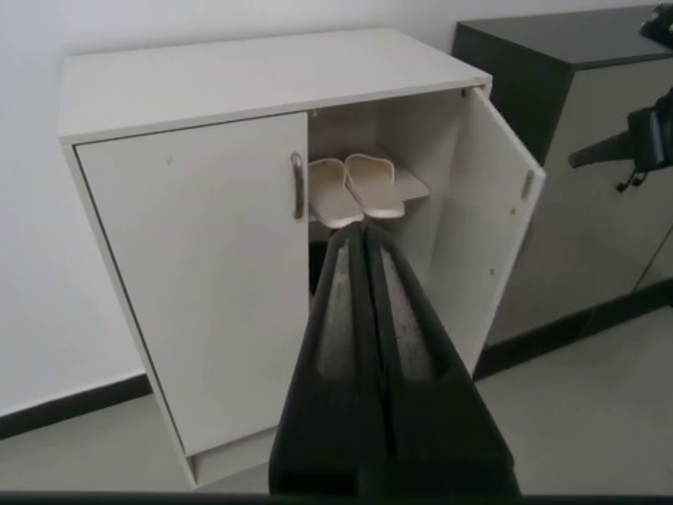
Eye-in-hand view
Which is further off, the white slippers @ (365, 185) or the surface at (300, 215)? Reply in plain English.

Given the white slippers @ (365, 185) and the surface at (300, 215), the farther one from the lens is the white slippers @ (365, 185).

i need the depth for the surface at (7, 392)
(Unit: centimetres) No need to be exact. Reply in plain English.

Relative to the camera, the surface at (7, 392) sits at a depth of 105 centimetres.

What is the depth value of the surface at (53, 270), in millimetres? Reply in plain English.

Along the camera's viewing axis, the surface at (53, 270) is 925 millimetres out.

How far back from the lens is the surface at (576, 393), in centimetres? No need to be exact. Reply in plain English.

The depth of the surface at (576, 393) is 133 centimetres.

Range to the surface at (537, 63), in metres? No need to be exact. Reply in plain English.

The z-distance from the camera to the surface at (537, 63) is 0.82 metres.

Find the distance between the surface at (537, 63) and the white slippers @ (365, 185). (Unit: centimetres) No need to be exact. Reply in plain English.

Going straight from the surface at (537, 63) to the white slippers @ (365, 185) covers 37 centimetres.

